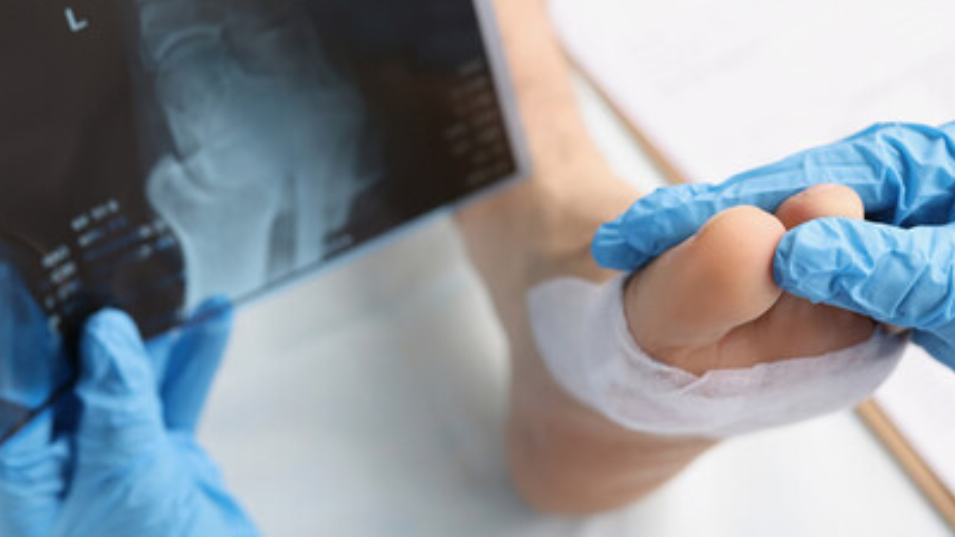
Could you estimate how far the white bandage on ankle is from the camera? I need it in centimetres. Answer in JSON. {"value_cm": 44.2}
